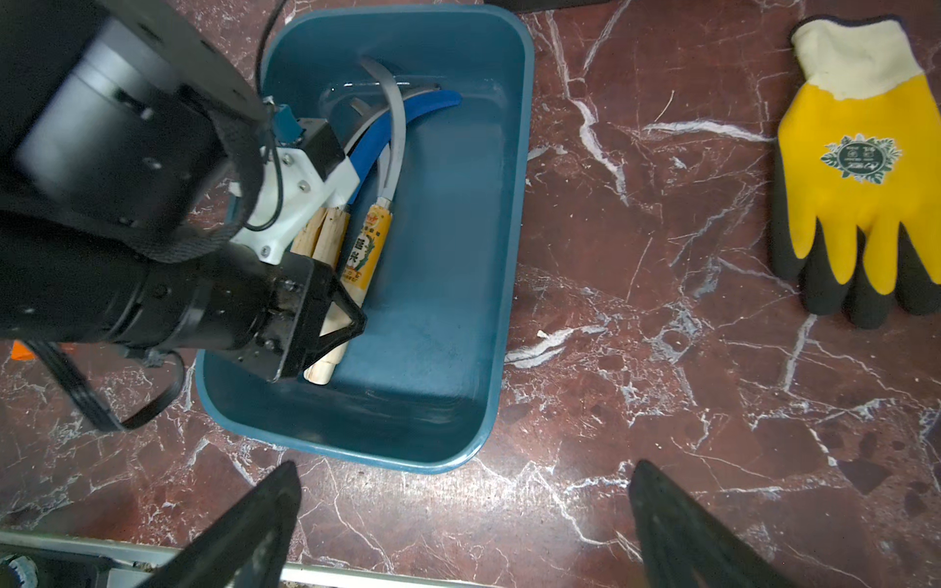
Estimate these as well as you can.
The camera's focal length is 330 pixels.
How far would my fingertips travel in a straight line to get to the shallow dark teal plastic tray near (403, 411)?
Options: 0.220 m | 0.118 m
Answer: 0.220 m
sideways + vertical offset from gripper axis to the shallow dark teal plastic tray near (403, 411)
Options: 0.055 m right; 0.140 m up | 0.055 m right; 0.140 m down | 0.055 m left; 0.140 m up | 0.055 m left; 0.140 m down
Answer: 0.055 m left; 0.140 m down
